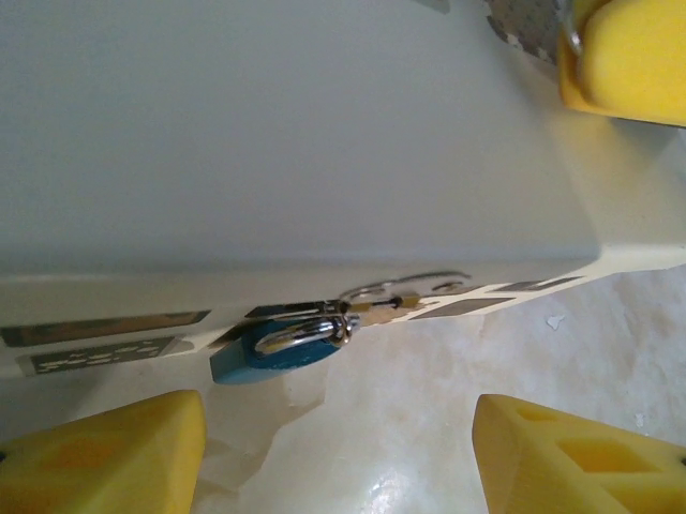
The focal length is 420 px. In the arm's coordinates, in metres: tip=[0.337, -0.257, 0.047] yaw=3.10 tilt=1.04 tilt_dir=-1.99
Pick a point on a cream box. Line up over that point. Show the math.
Cream box: pixel (300, 139)
Where the gripper would land: (277, 426)
Gap right in the picture ~ -0.037 m, after correcting for the viewing angle (in raw pixels, the point is right of the landing spot)
Gap up in the picture ~ 0.021 m
Picture right, in the arm's axes = (cos(yaw), sin(yaw)) = (cos(3.10), sin(3.10)) = (-0.999, 0.042)
Picture up, in the arm's axes = (-sin(yaw), cos(yaw)) = (-0.042, -0.999)
Move = gap right * picture right + gap up * picture up = -0.037 * (-0.999, 0.042) + 0.021 * (-0.042, -0.999) = (0.036, -0.023) m
Target = tip + move = (0.337, -0.257) + (0.036, -0.023) = (0.373, -0.280) m
Length of the move = sqrt(0.036**2 + (-0.023)**2) = 0.043 m
Lined up to begin with (within 0.02 m)? 0.043 >= 0.02, so no
